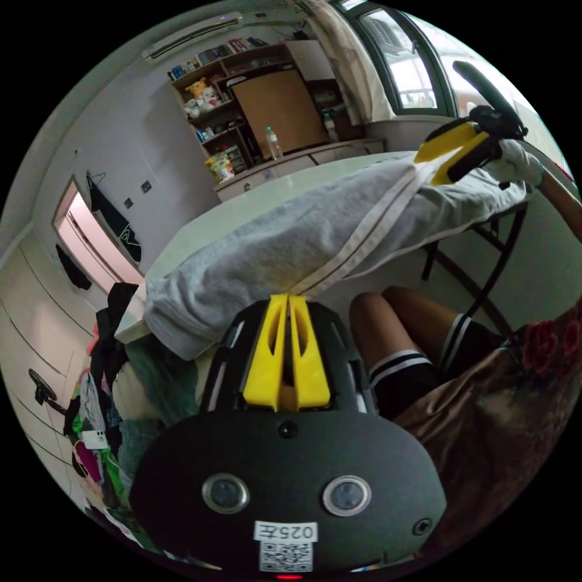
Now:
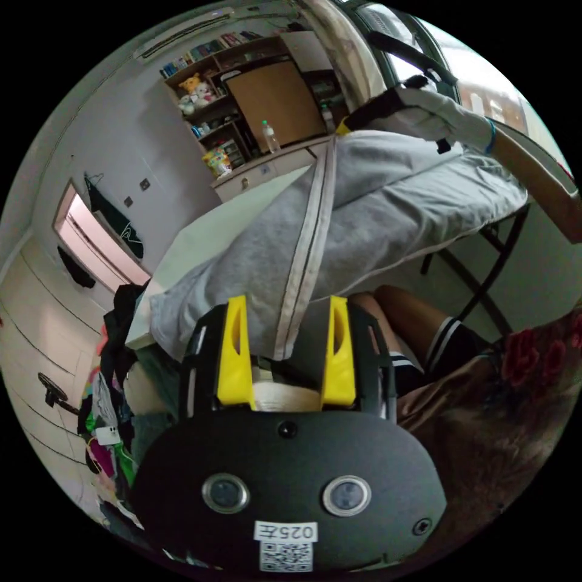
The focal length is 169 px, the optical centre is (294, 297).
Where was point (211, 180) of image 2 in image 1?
[214, 184]
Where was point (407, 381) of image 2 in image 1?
[427, 379]
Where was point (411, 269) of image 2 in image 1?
[412, 276]
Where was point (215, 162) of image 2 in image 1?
[218, 167]
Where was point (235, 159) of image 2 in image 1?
[237, 165]
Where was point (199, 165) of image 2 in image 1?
[201, 169]
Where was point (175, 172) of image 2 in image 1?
[177, 175]
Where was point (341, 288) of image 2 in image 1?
[366, 267]
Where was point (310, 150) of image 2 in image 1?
[312, 157]
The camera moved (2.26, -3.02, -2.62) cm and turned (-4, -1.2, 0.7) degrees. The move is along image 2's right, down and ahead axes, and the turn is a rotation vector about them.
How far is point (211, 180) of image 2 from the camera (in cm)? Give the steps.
Same point in image 1: (214, 184)
Lens distortion: too large to triangulate
Depth: about 113.6 cm
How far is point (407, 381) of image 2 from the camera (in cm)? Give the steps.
Same point in image 1: (427, 379)
Lens distortion: too large to triangulate
Depth: about 22.2 cm
